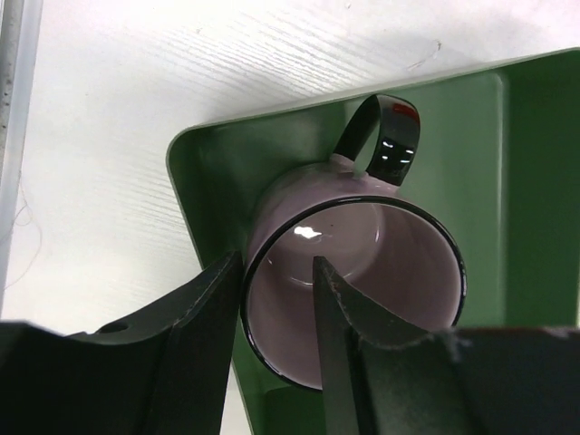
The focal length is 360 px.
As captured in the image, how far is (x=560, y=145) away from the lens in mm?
182

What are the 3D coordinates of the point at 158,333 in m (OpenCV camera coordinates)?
(-0.024, 0.021, 0.067)

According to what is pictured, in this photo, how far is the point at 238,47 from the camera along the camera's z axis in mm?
184

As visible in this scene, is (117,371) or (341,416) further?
(341,416)

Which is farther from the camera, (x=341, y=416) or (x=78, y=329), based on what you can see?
(x=78, y=329)

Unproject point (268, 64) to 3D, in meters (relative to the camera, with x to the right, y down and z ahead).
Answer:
(-0.010, -0.083, 0.188)

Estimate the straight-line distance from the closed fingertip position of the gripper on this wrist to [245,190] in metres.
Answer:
0.072

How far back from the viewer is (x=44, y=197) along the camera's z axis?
20.4 centimetres

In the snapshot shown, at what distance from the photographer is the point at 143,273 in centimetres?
22.4

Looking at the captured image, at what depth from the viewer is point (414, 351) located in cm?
3.6

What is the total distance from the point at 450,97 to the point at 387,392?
19.7 centimetres

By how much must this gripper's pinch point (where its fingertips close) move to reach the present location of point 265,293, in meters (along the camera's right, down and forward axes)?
(-0.006, 0.017, 0.023)

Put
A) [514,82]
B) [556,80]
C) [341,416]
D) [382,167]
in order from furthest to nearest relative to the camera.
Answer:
[514,82], [556,80], [382,167], [341,416]

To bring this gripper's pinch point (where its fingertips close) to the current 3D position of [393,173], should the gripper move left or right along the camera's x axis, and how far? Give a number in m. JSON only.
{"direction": "right", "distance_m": 0.045}

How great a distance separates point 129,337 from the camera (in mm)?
64

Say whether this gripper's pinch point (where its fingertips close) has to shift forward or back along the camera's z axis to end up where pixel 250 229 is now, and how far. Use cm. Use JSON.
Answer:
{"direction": "forward", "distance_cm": 5.0}

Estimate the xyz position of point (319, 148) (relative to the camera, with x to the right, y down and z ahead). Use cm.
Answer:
(1.8, -4.2, 20.3)

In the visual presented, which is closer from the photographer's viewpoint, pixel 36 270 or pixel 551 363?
pixel 551 363

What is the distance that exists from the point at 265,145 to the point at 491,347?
0.179 metres

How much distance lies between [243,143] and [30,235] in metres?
0.140

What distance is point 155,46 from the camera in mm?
181

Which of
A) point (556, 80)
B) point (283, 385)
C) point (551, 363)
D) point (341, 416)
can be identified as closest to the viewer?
point (551, 363)

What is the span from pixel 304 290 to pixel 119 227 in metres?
0.117

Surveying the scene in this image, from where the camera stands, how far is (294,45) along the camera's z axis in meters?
0.186

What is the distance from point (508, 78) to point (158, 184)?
0.207 metres

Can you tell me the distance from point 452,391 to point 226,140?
183mm

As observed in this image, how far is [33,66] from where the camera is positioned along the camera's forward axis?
0.183 m
